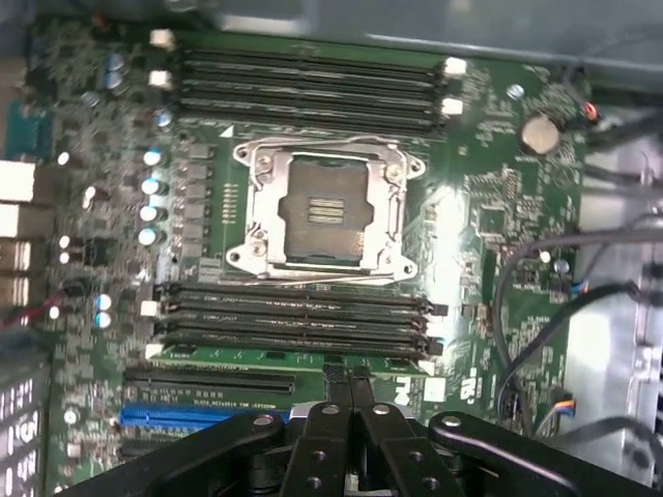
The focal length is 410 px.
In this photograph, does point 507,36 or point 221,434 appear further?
point 507,36

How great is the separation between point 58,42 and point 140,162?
0.076 m

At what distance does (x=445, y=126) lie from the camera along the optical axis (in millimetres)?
213

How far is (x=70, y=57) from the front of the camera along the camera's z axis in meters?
0.215

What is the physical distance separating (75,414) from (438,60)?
275mm

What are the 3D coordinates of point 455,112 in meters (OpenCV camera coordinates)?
(0.064, -0.072, 0.208)

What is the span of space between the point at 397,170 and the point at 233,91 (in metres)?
0.097

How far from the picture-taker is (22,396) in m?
0.199

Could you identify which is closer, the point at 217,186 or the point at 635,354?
the point at 217,186

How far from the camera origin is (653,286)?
0.242 m

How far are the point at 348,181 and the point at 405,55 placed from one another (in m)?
0.075

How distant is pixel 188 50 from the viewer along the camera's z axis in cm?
21.3

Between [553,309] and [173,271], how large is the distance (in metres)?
0.214

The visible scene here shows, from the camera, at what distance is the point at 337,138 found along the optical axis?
22.1 cm

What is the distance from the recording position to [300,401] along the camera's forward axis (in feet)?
0.744

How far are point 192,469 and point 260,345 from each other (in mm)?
142

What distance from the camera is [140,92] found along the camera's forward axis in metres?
0.217

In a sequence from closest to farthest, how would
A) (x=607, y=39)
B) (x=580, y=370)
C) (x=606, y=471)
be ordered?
(x=606, y=471)
(x=607, y=39)
(x=580, y=370)

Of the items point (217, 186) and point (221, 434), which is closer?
point (221, 434)

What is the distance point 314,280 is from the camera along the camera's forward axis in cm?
22.3

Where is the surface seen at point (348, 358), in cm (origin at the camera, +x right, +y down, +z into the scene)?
(1.0, 5.8, 22.3)

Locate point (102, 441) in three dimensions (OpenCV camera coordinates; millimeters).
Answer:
(-126, 104, 223)

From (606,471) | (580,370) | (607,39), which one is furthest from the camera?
(580,370)
